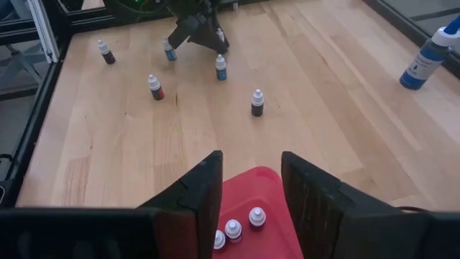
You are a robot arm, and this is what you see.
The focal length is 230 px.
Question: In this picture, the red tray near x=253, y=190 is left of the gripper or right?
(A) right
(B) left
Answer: A

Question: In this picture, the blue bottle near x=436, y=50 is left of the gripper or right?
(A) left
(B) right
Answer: B

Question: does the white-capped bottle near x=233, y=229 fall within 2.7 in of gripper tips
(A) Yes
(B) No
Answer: B

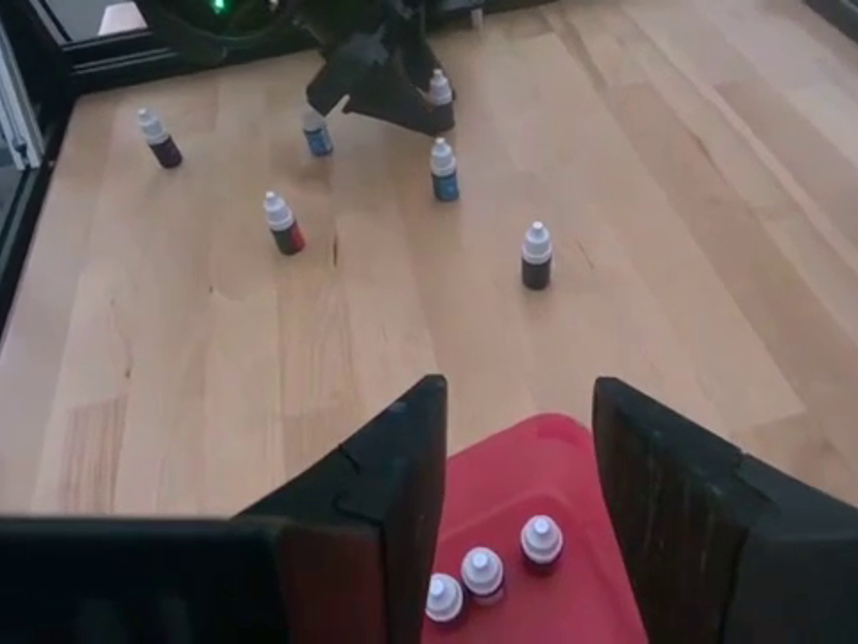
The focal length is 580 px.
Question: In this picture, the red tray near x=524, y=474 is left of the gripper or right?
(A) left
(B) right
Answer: B

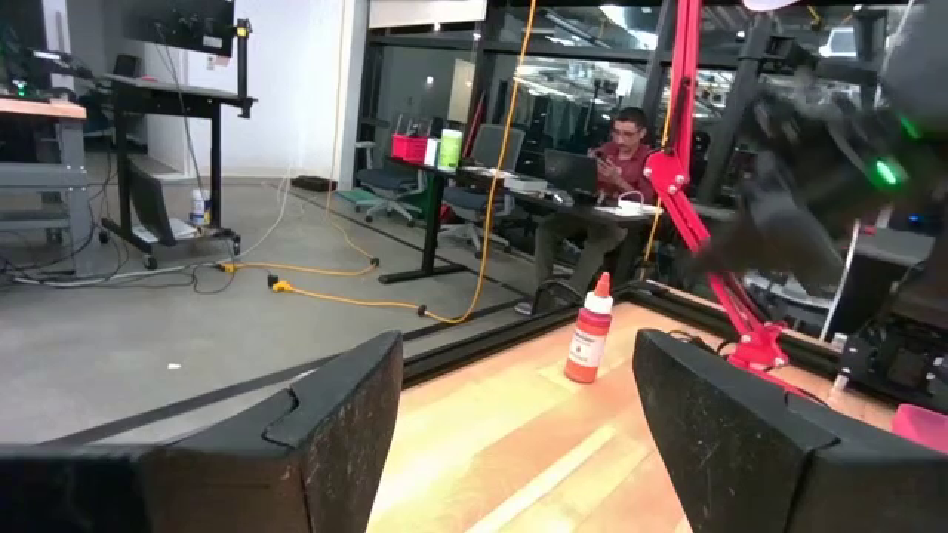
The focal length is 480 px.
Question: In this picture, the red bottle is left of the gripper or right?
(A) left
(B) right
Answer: B

